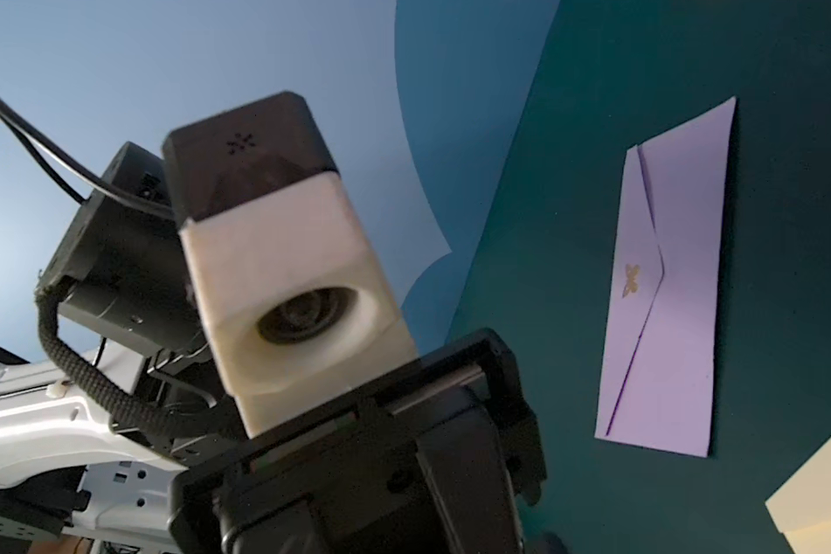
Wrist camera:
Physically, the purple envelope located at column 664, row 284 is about 217 mm in length.
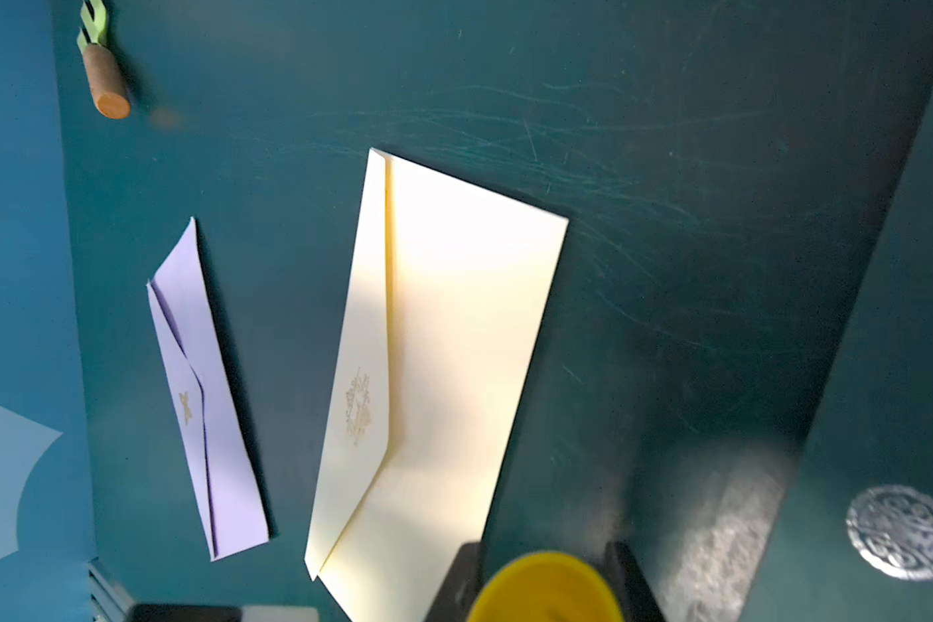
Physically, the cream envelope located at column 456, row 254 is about 221 mm in length.
